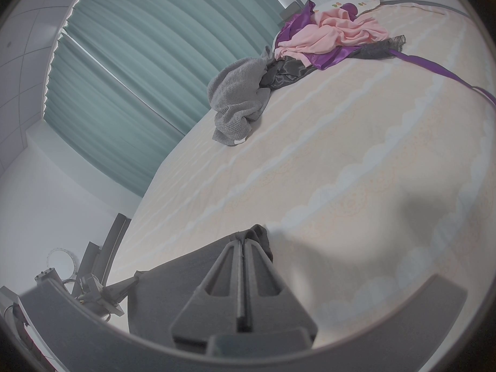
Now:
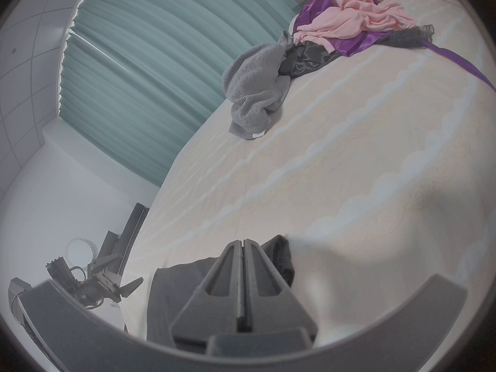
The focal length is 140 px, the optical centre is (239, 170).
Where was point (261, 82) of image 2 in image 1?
[243, 93]
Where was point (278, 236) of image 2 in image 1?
[257, 225]
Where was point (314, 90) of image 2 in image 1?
[290, 100]
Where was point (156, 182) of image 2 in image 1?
[138, 192]
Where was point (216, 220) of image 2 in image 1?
[199, 220]
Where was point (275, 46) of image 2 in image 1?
[257, 61]
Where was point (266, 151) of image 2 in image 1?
[246, 155]
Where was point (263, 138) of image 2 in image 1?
[244, 144]
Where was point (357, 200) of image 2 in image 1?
[324, 189]
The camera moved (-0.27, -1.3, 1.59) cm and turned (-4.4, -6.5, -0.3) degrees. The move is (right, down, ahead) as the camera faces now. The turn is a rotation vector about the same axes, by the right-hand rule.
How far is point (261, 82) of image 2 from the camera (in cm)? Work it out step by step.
In image 1: (243, 93)
Lens distortion: too large to triangulate
Depth by eye ≈ 23.8 cm
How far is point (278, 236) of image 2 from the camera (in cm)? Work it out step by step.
In image 1: (257, 225)
Lens distortion: small
With the camera's turn undone = (257, 225) rotated by (4.4, 6.5, 0.3) degrees = (272, 214)
Shift in y = 214 - 236 = -22 px
Pixels from centre = 214 - 170 = 44 px
Depth = (focal length * move down - pixels from centre * move ahead) / shift = (140 * (-1.3) - 44 * 1.59) / (-22) = (-182 - 69.96) / (-22) = -251.96 / (-22) = 11.5 cm
